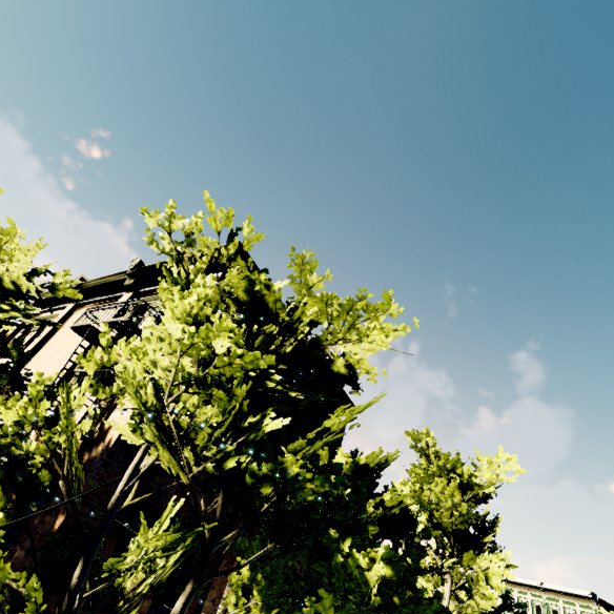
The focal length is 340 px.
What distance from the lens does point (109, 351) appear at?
5.68 m

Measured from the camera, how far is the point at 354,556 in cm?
764

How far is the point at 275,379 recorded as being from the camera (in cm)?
801

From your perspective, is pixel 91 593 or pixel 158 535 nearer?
pixel 158 535

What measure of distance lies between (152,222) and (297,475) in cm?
522

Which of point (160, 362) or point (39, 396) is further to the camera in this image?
point (39, 396)

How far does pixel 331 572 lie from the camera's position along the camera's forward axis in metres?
7.84

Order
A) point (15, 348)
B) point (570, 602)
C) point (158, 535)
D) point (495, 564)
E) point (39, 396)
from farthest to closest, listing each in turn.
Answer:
1. point (570, 602)
2. point (495, 564)
3. point (15, 348)
4. point (39, 396)
5. point (158, 535)

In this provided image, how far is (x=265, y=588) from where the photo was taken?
566 centimetres

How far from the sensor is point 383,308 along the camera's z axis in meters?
5.33

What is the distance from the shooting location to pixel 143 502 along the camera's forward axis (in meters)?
8.01

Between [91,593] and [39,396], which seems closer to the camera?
[91,593]

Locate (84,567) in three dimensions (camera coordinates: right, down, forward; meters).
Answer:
(-3.19, 3.74, 4.67)

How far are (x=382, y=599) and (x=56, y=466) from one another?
8.24 metres

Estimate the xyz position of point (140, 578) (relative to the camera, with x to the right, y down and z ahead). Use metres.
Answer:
(-2.92, 4.76, 5.70)

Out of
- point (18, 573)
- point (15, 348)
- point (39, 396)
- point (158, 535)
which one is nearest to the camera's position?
point (158, 535)

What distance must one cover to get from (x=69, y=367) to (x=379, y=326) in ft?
37.1

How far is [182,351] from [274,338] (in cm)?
225

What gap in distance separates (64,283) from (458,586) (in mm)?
23831

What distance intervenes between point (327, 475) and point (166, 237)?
17.6ft

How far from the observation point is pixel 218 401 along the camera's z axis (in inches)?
168

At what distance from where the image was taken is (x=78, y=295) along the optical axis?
8.84m

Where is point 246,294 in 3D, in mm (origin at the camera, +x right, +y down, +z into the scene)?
(-1068, -203, 5914)
